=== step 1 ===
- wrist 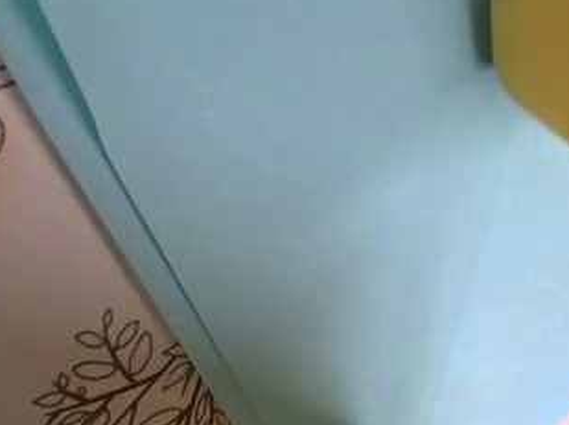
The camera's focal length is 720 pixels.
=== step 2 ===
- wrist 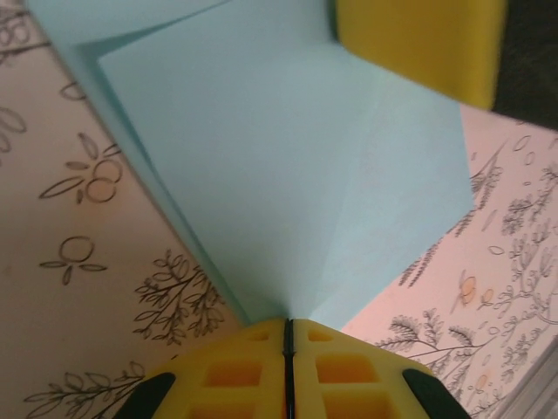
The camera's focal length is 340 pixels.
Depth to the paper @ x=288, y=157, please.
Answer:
About 0.086 m
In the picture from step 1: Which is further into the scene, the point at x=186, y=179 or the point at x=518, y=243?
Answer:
The point at x=518, y=243
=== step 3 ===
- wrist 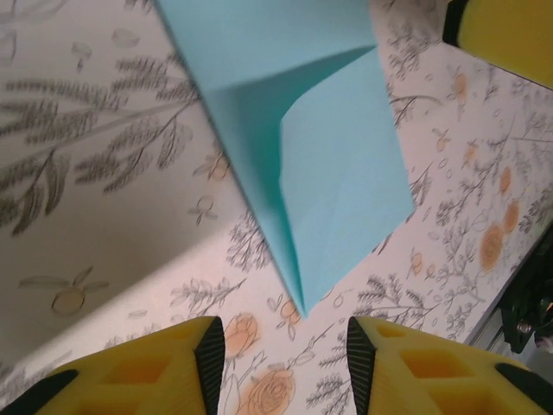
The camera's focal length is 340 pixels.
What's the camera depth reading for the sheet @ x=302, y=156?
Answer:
About 0.147 m
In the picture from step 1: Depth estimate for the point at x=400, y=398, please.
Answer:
About 0.094 m
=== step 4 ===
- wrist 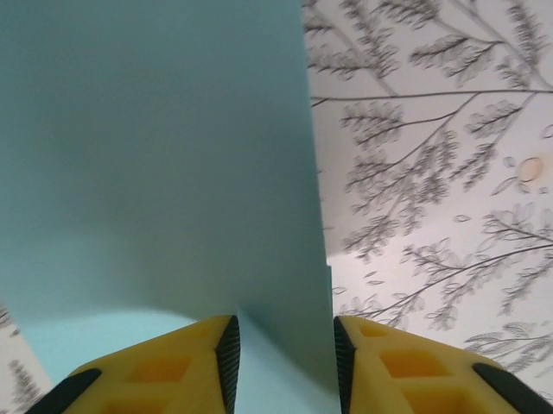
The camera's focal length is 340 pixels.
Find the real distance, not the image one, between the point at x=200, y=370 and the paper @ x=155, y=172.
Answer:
About 0.053 m
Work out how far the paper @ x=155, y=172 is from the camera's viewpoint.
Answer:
About 0.092 m
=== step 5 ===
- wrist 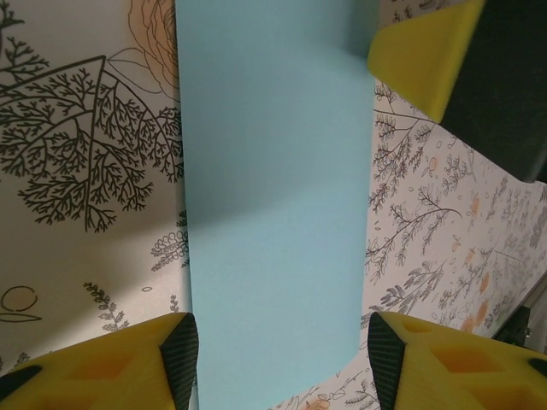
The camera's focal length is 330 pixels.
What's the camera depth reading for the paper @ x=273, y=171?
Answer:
About 0.133 m
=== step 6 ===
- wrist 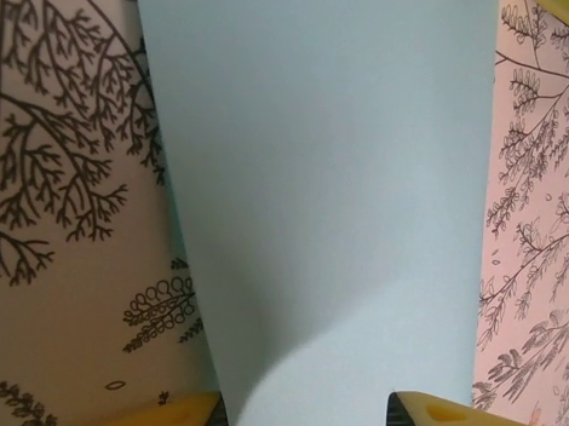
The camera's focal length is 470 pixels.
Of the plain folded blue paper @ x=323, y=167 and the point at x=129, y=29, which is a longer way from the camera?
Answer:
The plain folded blue paper @ x=323, y=167
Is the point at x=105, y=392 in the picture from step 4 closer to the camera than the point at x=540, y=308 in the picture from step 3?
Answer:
Yes
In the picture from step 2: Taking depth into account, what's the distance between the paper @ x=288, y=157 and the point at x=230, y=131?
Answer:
About 0.017 m
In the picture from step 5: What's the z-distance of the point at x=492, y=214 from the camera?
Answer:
About 0.312 m
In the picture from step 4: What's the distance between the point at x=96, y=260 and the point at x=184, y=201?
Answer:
About 0.032 m
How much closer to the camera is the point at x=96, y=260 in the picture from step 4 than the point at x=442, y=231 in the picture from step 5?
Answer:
0.149 m
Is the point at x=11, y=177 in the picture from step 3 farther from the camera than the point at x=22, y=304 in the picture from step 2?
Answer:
Yes
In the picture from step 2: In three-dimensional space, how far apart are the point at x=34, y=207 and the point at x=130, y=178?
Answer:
About 0.017 m
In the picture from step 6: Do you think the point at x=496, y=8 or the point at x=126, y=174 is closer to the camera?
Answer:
The point at x=126, y=174
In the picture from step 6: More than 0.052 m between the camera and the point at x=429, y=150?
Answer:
Yes
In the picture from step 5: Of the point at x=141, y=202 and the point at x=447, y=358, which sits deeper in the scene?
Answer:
The point at x=141, y=202
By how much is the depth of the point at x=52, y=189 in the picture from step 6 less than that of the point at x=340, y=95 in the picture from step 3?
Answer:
0.086 m
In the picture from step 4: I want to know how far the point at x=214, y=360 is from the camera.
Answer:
About 0.067 m
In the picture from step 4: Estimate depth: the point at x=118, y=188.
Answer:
About 0.091 m
